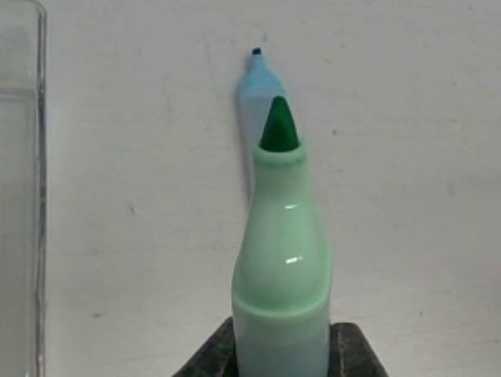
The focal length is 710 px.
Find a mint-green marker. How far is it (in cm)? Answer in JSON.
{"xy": [283, 278], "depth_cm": 10.0}
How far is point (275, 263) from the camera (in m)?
0.099
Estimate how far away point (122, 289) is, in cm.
32.0
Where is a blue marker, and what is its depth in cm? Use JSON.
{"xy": [257, 87], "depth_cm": 35.7}
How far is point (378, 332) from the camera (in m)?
0.347
